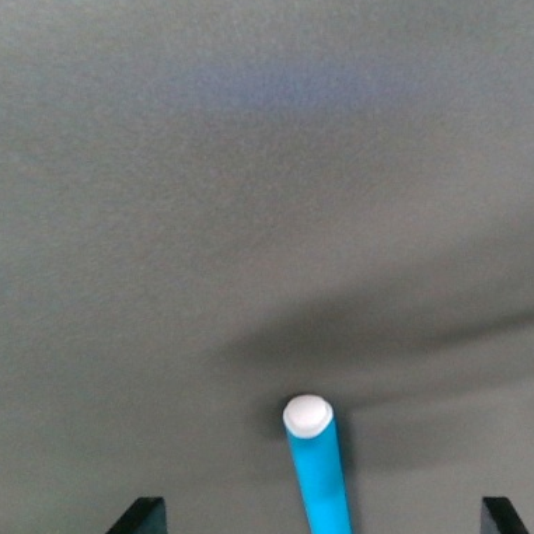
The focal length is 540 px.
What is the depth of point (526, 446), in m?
0.191
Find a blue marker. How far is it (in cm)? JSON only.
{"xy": [309, 421], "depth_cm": 16.7}
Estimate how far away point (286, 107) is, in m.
0.114
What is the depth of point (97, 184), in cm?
12.5
